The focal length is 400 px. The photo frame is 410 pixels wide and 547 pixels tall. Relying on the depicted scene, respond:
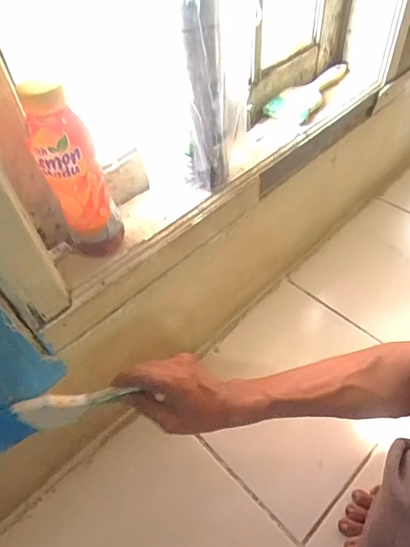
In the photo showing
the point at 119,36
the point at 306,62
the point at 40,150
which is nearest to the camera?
the point at 40,150

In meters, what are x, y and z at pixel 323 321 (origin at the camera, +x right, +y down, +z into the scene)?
(0.206, 0.083, 0.692)

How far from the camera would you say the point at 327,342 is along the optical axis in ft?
2.194

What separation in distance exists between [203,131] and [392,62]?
43.5cm

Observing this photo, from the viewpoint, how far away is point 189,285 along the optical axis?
0.565 meters

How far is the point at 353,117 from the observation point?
0.657 metres

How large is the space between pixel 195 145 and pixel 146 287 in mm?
178

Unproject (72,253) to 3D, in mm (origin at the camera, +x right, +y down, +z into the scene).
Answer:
(-151, -23, 457)

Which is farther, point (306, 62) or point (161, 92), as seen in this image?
point (306, 62)

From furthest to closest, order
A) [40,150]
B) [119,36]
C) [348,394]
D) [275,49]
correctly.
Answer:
1. [275,49]
2. [119,36]
3. [348,394]
4. [40,150]

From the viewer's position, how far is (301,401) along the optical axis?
433 mm

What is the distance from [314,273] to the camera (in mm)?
750

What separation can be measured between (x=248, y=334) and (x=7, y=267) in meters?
0.432

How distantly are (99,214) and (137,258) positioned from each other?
7.2cm

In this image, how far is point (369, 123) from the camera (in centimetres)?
70.4

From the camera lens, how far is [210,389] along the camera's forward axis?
17.09 inches

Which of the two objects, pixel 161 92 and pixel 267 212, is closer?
pixel 161 92

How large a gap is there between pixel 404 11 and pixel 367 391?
0.559m

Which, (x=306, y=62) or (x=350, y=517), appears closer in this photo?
(x=350, y=517)

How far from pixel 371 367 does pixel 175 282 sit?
0.257m

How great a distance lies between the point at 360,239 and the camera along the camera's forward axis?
78.5cm

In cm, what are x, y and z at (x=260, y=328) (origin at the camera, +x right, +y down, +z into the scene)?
(9.5, 9.4, 68.8)

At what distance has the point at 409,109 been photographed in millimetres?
786
